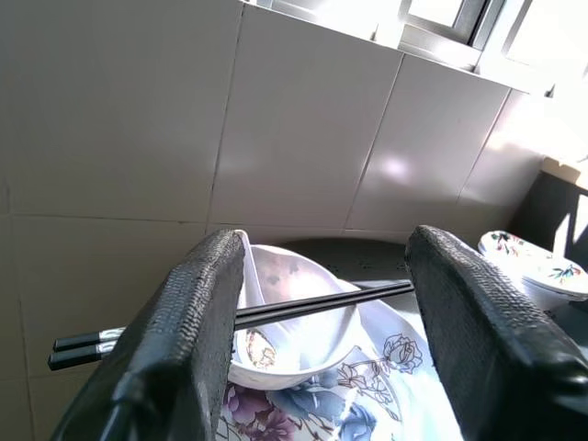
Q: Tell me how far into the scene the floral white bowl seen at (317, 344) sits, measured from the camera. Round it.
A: About 28 centimeters
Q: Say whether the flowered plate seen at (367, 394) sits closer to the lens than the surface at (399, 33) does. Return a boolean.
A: True
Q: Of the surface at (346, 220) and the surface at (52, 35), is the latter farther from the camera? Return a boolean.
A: False
